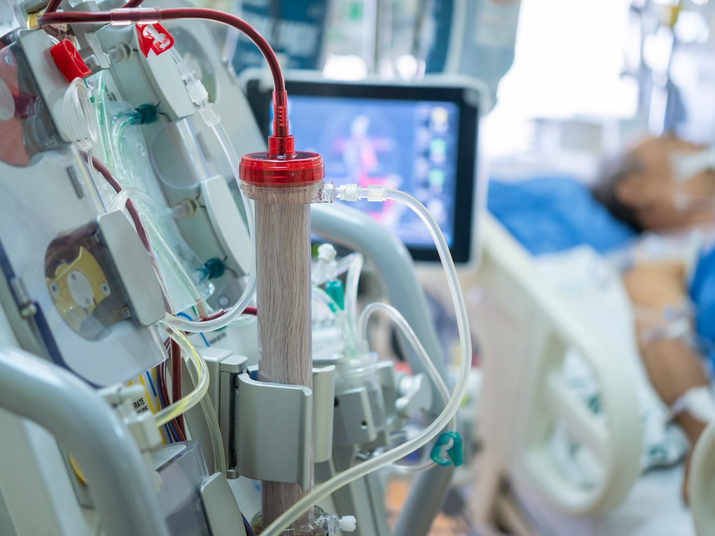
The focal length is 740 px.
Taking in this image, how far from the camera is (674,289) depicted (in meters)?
2.39

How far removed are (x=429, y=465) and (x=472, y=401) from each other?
1.14 metres

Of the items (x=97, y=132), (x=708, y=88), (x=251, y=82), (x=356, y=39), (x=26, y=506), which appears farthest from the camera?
(x=708, y=88)

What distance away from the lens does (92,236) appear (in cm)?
60

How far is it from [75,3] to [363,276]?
54.6 inches

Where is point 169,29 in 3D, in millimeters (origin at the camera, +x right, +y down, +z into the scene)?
(-214, -272, 838)

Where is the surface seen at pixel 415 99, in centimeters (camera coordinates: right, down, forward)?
(13, -37, 161)

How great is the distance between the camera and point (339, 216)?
2.98 feet

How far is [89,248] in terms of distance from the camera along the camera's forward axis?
60 centimetres

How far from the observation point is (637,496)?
171 cm

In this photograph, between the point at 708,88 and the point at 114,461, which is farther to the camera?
the point at 708,88

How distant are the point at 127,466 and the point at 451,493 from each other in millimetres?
1220

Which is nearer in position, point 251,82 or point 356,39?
point 251,82

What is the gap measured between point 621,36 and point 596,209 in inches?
34.0

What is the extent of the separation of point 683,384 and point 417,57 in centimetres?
117

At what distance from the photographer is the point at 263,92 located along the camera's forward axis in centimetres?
158

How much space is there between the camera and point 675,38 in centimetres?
279

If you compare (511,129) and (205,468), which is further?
(511,129)

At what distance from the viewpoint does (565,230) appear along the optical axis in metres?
2.74

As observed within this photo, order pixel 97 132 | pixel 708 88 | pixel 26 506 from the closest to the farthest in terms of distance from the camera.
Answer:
pixel 26 506
pixel 97 132
pixel 708 88

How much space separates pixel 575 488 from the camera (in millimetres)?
1823

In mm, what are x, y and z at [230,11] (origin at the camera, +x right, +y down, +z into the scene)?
(-351, -709, 2031)

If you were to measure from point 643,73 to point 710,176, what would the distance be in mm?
663
